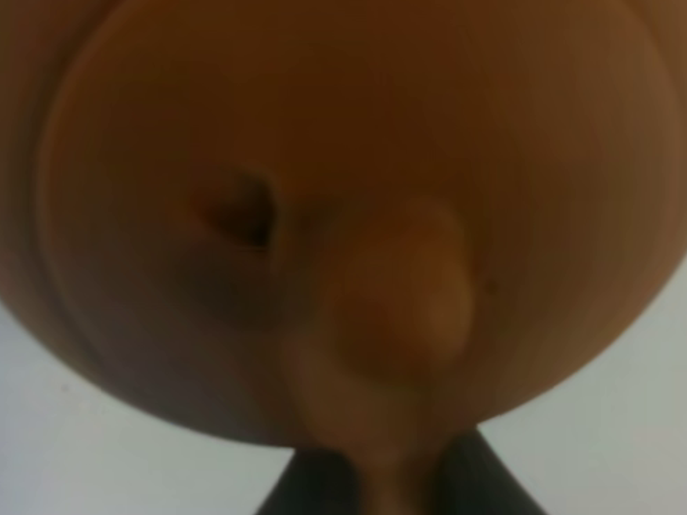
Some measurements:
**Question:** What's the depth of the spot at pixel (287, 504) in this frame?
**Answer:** The spot at pixel (287, 504) sits 0.094 m from the camera.

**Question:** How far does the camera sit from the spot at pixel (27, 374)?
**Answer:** In this image, the depth of the spot at pixel (27, 374) is roughly 0.178 m.

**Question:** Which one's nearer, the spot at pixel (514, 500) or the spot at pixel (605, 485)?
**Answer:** The nearer to the camera, of the spot at pixel (514, 500) and the spot at pixel (605, 485), is the spot at pixel (514, 500).

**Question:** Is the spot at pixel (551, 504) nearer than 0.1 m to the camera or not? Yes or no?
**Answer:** No.

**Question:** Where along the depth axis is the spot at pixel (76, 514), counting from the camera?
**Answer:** The distance between the lens and the spot at pixel (76, 514) is 0.207 m.

